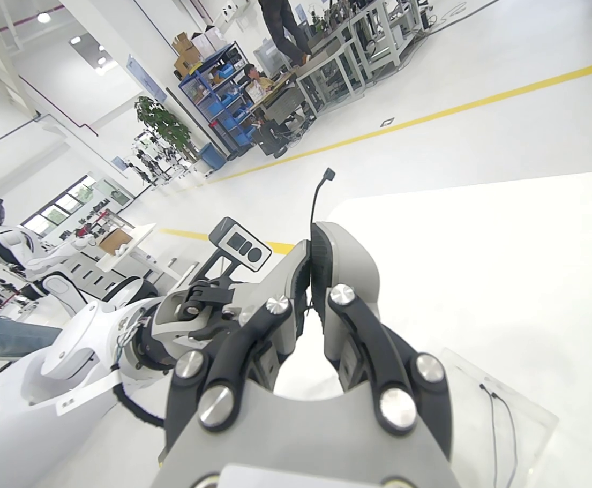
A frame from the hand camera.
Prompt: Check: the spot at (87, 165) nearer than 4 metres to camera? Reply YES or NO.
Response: NO

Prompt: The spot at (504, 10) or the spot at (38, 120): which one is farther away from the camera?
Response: The spot at (38, 120)

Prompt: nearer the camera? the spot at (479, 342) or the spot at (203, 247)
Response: The spot at (479, 342)

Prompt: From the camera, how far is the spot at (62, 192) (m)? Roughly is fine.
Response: 5.5 metres

